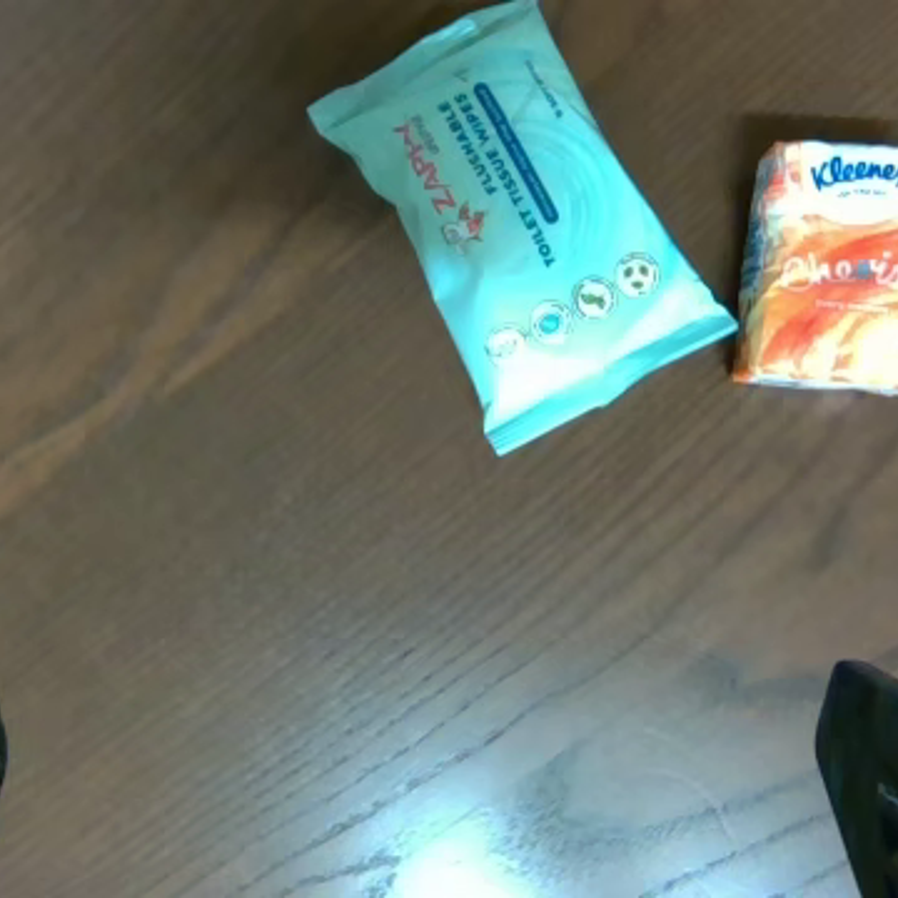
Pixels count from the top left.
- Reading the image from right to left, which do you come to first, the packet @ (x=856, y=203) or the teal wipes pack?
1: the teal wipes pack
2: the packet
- 2
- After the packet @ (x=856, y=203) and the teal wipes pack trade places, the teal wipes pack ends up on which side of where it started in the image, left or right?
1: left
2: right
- 2
